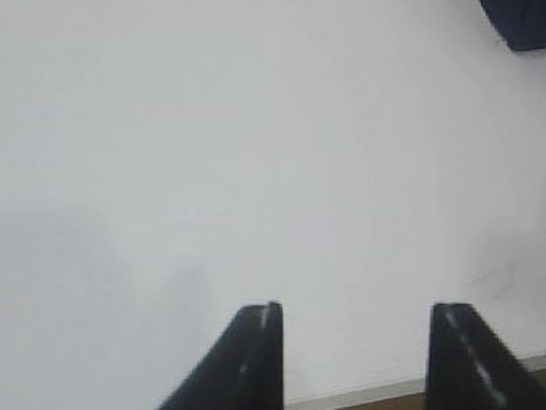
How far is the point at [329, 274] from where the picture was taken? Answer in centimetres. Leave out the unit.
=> 39.3
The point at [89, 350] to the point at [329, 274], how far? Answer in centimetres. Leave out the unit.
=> 12.4
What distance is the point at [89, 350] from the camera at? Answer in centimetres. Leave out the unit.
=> 40.3
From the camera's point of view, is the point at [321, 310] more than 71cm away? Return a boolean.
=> false
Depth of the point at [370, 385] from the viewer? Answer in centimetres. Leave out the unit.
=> 36.1
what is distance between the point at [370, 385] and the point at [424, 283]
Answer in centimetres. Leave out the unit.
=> 5.5
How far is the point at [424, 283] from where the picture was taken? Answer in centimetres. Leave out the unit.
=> 37.9
